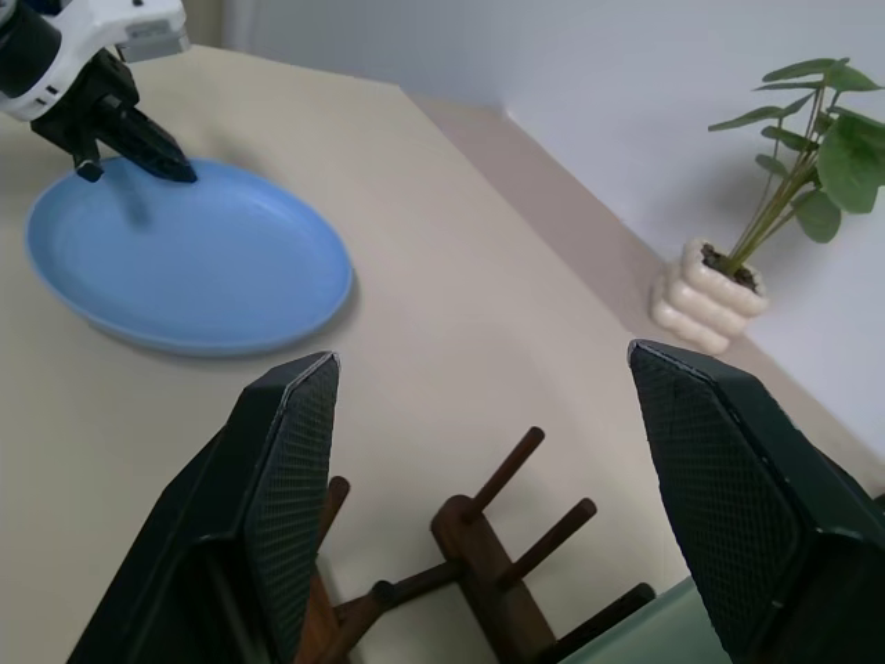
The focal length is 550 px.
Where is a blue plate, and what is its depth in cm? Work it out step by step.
Pixel: (143, 248)
Edge pixels: (31, 257), (347, 257)
Size in pixels = 347 − 31 = 316 px
True size ≈ 19.2 cm
Distance from the camera = focal length × true size ÷ size in pixels = 550 × 19.2 ÷ 316 = 33.4 cm
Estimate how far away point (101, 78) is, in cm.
32.7
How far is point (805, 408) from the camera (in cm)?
56.4
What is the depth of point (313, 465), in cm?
8.4
